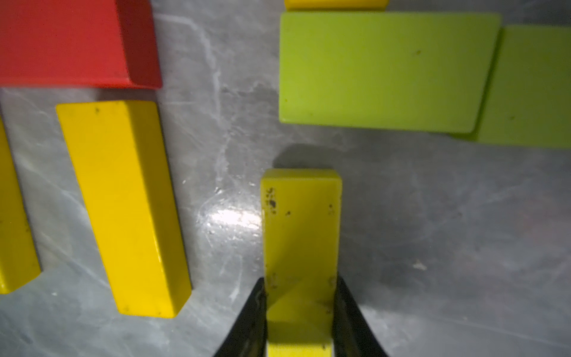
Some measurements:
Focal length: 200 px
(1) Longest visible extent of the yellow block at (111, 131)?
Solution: 89 millimetres
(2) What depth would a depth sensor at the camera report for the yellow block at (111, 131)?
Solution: 72 millimetres
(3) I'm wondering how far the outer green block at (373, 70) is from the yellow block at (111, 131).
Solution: 91 millimetres
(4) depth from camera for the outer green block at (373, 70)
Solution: 58 millimetres
